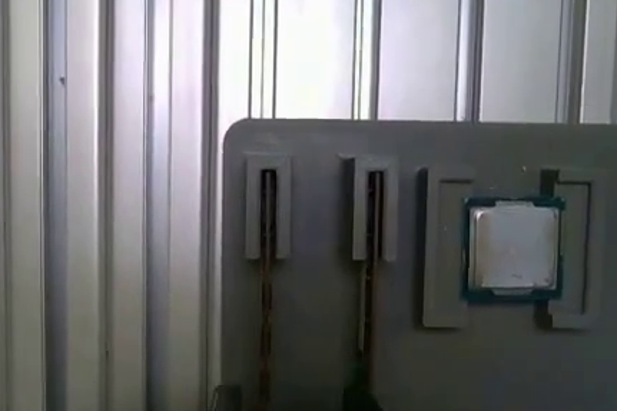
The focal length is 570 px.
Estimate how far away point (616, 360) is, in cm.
21.5
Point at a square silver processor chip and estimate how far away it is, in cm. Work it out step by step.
Position in the image: (514, 235)
Opposite edges: (513, 201), (513, 292)
Apparent size = 292 − 201 = 91 px
Physical size ≈ 3.3 cm
Distance = focal length × physical size / apparent size = 570 × 3.3 / 91 = 20.7 cm
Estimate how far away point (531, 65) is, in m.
0.214
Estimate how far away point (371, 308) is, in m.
0.204
